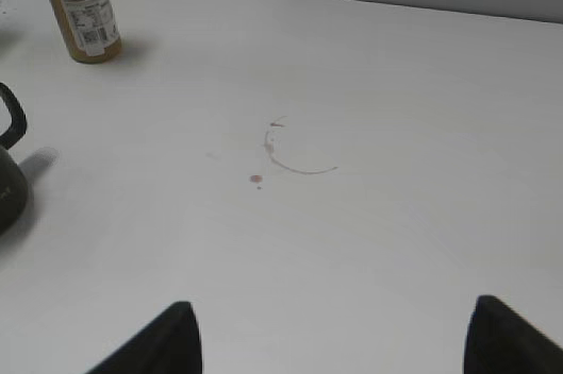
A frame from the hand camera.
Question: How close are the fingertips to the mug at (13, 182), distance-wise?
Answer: 354 millimetres.

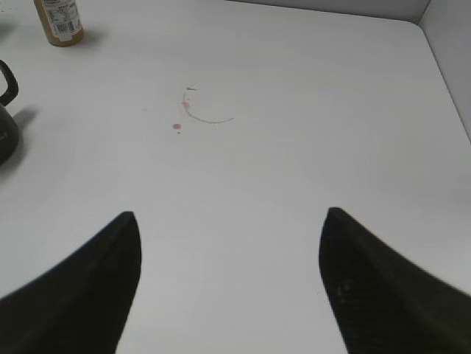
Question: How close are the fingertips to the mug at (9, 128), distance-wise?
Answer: 355 millimetres.

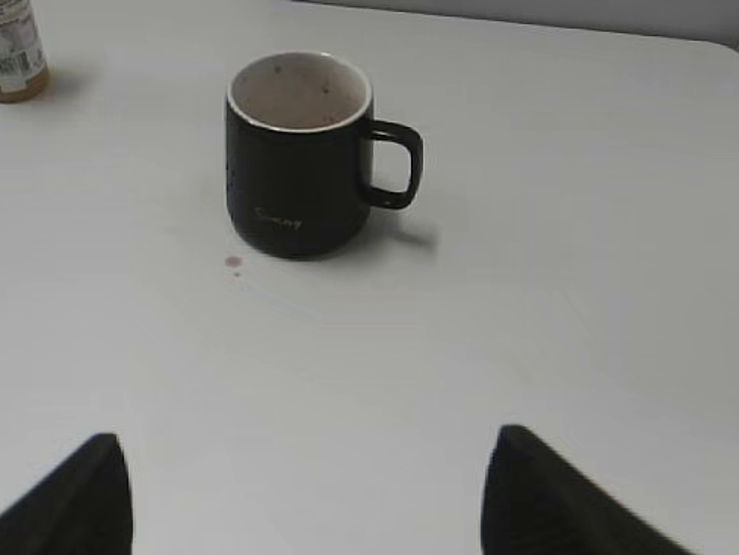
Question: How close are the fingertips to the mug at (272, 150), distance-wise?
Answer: 293 millimetres.

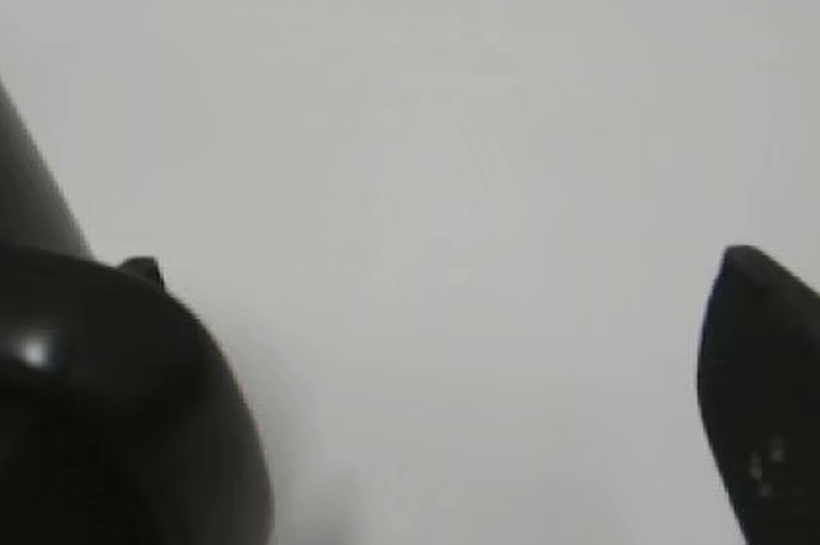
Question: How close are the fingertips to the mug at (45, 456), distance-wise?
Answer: 51 millimetres.

